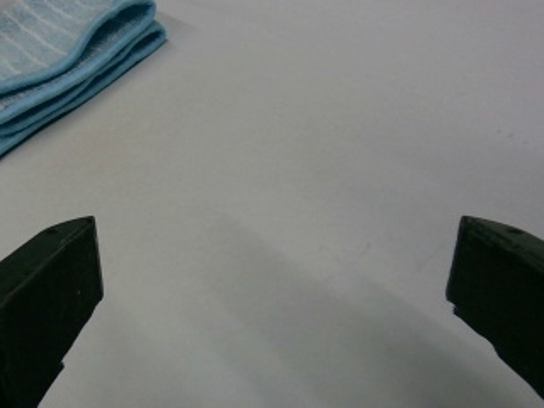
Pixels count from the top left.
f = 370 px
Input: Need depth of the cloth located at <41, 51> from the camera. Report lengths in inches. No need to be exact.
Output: 9 in
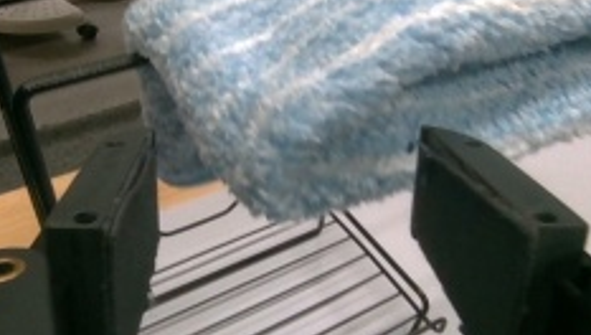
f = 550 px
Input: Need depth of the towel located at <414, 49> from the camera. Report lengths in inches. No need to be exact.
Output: 5 in
